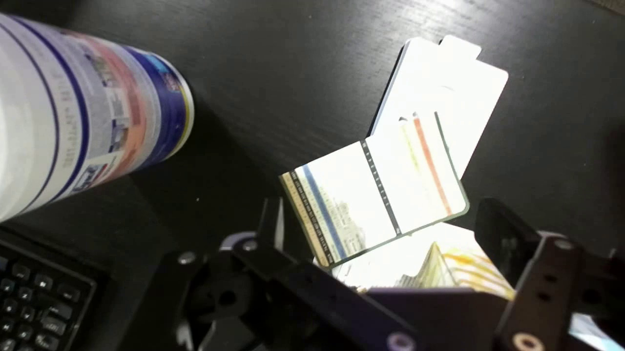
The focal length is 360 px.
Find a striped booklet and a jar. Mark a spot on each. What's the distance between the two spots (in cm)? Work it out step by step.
Striped booklet: pixel (375, 200), depth ≈ 33.8 cm
Jar: pixel (97, 112), depth ≈ 19.6 cm
Offset in the image plane ≈ 18.6 cm
Depth offset = 33.8 − 19.6 = 14.2 cm
Straight-line distance = √(offset in the image plane² + depth offset²) = √(18.6² + 14.2²) = 23.4 cm
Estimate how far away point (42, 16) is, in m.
0.337
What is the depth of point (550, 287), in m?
0.089
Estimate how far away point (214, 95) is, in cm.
34.4
